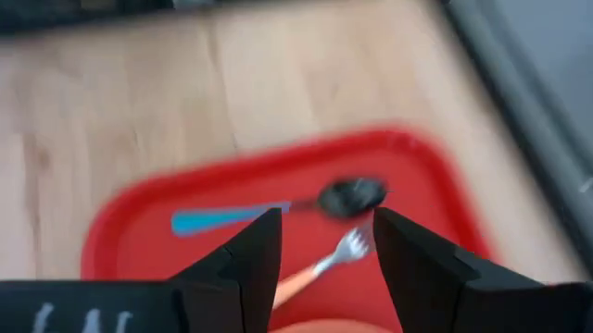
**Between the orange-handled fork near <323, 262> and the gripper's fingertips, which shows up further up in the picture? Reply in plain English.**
In the picture, the gripper's fingertips appear further up.

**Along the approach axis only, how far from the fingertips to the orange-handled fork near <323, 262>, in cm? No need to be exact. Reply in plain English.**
Around 14cm to go.

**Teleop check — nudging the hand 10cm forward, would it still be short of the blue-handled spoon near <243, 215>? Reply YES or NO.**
YES

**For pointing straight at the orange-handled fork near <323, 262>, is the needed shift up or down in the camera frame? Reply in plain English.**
Down.

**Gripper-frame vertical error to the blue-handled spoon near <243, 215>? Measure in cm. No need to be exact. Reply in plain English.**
In the gripper's own frame, the vertical correction needed to align with the blue-handled spoon near <243, 215> is 9cm down.

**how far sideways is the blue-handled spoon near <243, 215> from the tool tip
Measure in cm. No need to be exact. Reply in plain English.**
Roughly 6cm to the left for the blue-handled spoon near <243, 215>.

